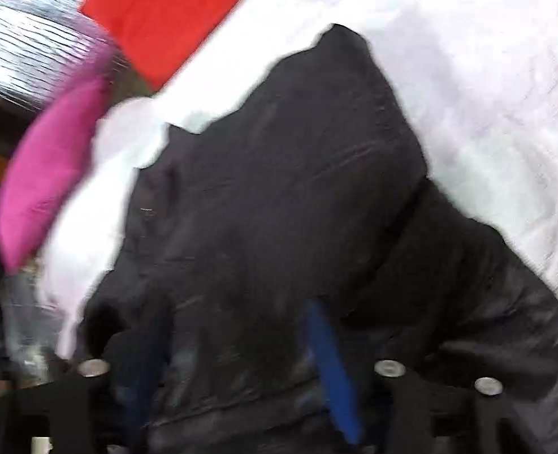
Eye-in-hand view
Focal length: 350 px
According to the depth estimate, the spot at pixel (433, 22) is 8.1 inches from the camera.
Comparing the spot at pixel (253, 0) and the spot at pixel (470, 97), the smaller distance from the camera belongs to the spot at pixel (470, 97).
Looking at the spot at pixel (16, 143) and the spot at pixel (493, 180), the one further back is the spot at pixel (16, 143).
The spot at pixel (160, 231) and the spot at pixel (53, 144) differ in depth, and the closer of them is the spot at pixel (160, 231).
